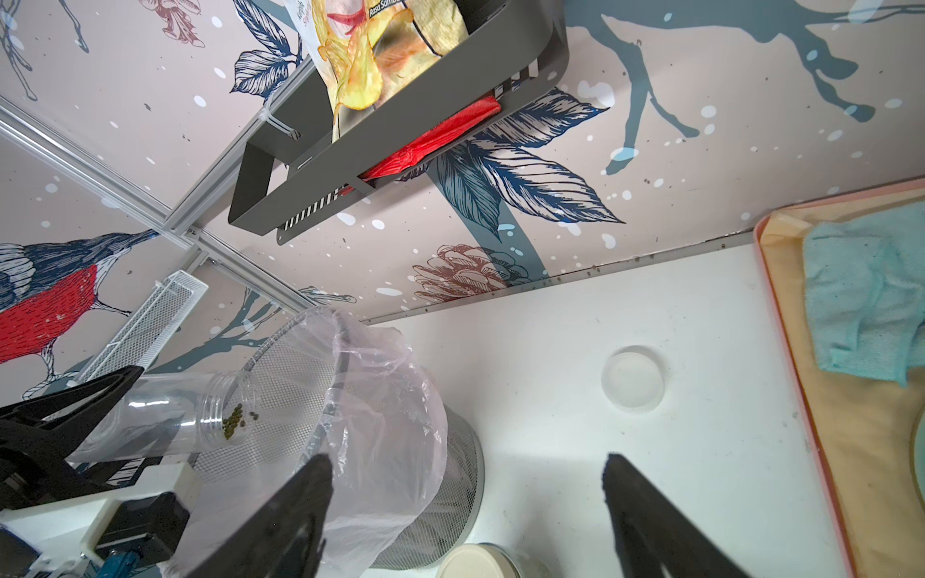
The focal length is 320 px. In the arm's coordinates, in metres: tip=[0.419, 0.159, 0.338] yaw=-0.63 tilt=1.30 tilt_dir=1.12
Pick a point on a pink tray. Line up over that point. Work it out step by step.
Pink tray: at (848, 434)
Spot straight below the gripper: below the image
Gap right in the image ~ 0.177 m
Gap up in the image ~ 0.080 m
Image right, in the arm's axes = (cos(yaw), sin(yaw)) = (cos(-0.63), sin(-0.63)) = (0.808, -0.589)
Image up, in the arm's axes = (-sin(yaw), cos(yaw)) = (0.589, 0.808)
Move = gap right * image right + gap up * image up = 0.177 * (0.808, -0.589) + 0.080 * (0.589, 0.808) = (0.190, -0.040) m
New position = tip + move = (0.419, 0.159) + (0.190, -0.040) = (0.609, 0.119) m
Length of the move = sqrt(0.190**2 + (-0.040)**2) = 0.194 m
Already lined up (within 0.02 m)? 0.194 >= 0.02, so no
